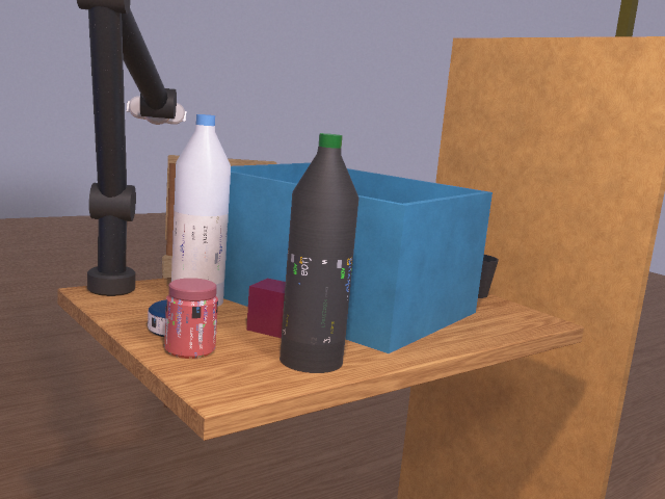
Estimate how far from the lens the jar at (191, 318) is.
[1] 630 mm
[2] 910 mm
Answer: 2
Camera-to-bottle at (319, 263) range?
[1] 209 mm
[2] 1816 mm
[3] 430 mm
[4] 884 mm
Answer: 4
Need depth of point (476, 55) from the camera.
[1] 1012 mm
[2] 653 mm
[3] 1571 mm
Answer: 3
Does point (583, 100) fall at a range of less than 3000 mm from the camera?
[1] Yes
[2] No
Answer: 1
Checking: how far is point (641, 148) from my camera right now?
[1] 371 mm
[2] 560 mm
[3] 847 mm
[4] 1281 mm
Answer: 4
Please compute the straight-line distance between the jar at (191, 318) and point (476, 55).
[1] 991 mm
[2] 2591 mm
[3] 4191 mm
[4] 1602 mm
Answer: 1
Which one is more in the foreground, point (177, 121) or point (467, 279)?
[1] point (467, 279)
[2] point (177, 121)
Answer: 1
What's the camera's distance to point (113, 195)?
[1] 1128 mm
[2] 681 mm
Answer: 1
